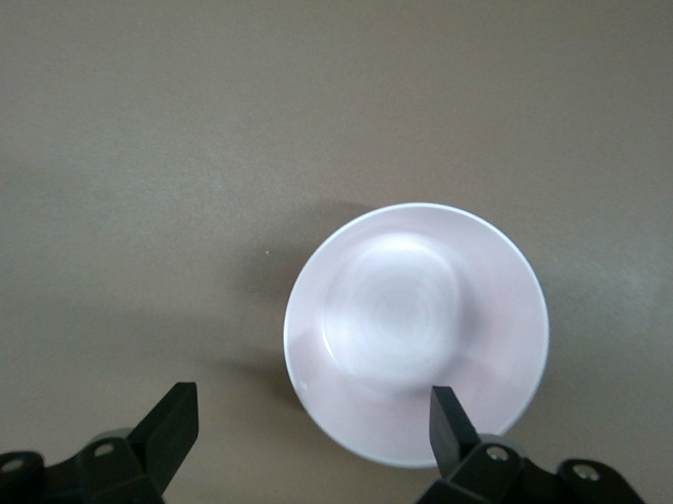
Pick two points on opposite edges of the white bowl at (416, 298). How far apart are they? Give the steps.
Physical size ≈ 12.3 cm
Edge pixels: (295, 387), (536, 277)
Size in pixels = √((536 - 295)² + (387 - 277)²) = 265 px
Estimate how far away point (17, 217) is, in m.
0.219
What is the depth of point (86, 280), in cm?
22.1
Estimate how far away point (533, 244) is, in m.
0.231
